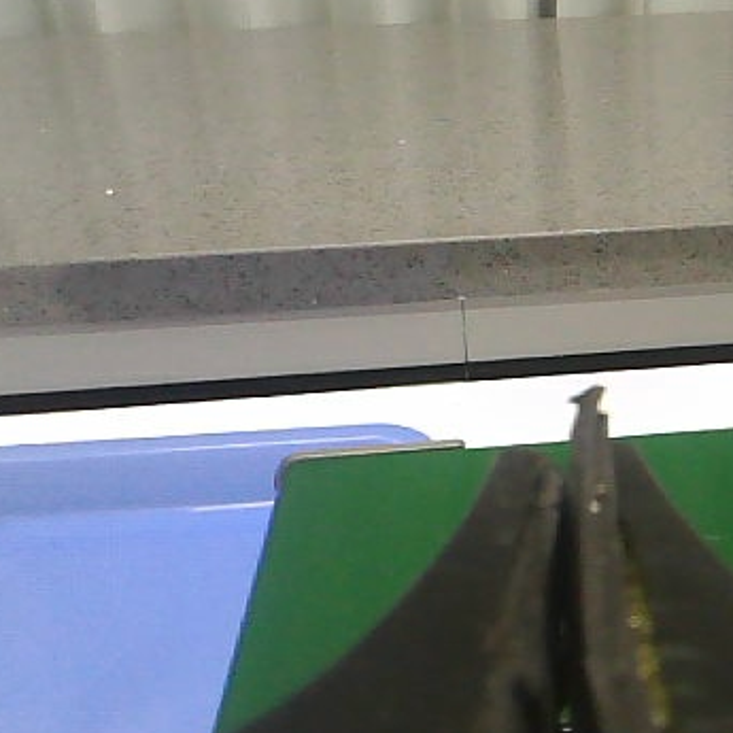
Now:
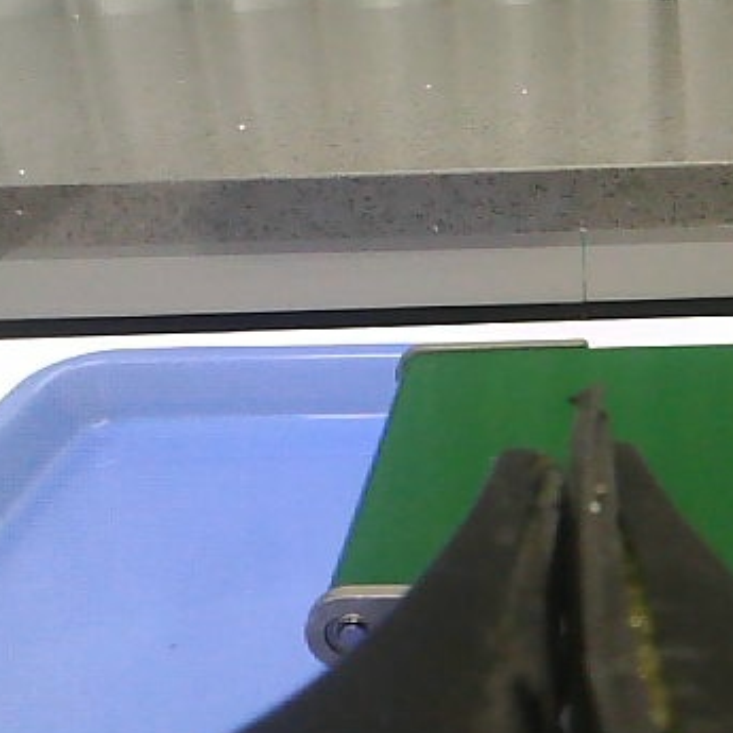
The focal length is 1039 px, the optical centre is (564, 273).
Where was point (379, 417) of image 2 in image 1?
[262, 509]
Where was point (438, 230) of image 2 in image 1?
[317, 302]
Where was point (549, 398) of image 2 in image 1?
[425, 510]
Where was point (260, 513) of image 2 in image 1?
[141, 623]
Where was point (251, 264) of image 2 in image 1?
[125, 342]
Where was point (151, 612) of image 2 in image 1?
out of view
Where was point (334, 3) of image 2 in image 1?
[205, 22]
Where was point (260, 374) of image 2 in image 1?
[137, 470]
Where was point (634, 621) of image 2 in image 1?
on the gripper
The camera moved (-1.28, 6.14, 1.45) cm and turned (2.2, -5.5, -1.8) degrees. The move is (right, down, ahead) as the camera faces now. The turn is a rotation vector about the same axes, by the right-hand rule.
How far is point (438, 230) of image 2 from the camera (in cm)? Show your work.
Match in image 1: (317, 302)
Lens distortion: small
Without the rotation = (317, 302) rotated by (-2.2, 5.5, 1.8) degrees = (419, 335)
Shift in y = 335 - 230 = 105 px
Pixels from centre = 335 - 273 = 62 px
Depth = (focal length · move down - pixels from centre · move ahead) / shift = (1039 · 6.14 - 62 · 1.45) / 105 = (6379.46 - 89.9) / 105 = 6289.56 / 105 = 59.9 cm
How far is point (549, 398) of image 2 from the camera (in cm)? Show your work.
Match in image 1: (425, 510)
Lens distortion: small
Without the rotation = (425, 510) rotated by (-2.2, 5.5, 1.8) degrees = (517, 547)
Shift in y = 547 - 398 = 149 px
Pixels from centre = 547 - 273 = 274 px
Depth = (focal length · move down - pixels from centre · move ahead) / shift = (1039 · 6.14 - 274 · 1.45) / 149 = (6379.46 - 397.3) / 149 = 5982.16 / 149 = 40.1 cm
